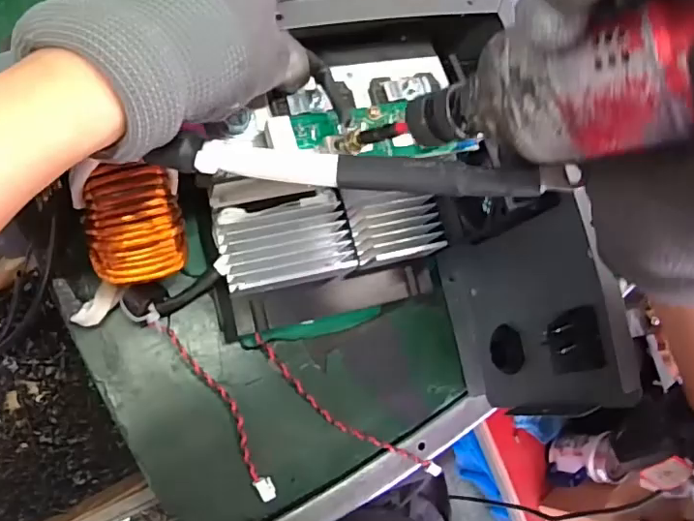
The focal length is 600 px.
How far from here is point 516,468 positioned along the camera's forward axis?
995 mm

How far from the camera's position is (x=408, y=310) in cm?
39.9

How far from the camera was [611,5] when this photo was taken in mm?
123

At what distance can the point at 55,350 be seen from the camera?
0.391 metres

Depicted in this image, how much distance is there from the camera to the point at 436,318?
406 mm

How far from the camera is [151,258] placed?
277 mm

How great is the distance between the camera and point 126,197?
262 mm

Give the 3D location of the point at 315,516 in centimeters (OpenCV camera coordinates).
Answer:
(-1.2, 16.1, 35.7)

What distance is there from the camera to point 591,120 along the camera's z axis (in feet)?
0.453

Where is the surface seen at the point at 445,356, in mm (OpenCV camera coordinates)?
(70, 64, 404)

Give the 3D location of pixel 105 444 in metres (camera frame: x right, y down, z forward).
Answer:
(-0.164, 0.132, 0.380)

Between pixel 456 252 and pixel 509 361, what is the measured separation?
9.0 cm

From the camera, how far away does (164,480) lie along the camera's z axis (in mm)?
326
